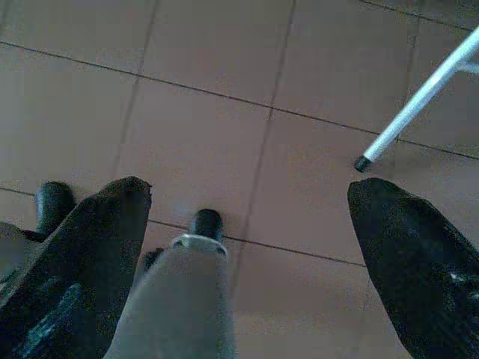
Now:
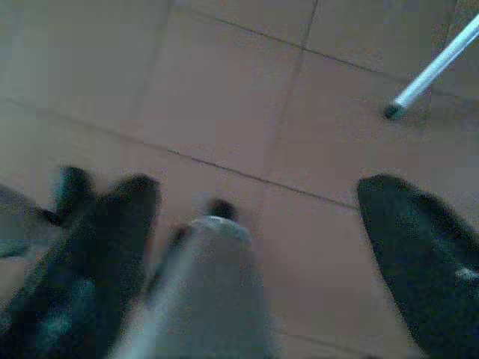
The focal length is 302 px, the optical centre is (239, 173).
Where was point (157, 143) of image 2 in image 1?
hidden
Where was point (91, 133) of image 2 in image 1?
hidden
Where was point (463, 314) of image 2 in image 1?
on the gripper
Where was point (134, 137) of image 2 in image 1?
hidden
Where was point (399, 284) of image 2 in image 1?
on the gripper
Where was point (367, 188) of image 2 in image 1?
on the gripper
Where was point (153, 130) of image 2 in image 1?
hidden
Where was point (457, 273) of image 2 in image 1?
on the gripper
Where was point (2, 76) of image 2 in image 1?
out of view
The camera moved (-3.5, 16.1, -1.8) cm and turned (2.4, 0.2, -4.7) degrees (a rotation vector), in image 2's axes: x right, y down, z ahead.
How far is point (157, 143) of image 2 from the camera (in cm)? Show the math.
Match in image 1: hidden, so can't triangulate
Depth ≈ 64.7 cm
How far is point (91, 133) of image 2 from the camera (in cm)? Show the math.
Match in image 1: hidden, so can't triangulate
Depth ≈ 64.4 cm
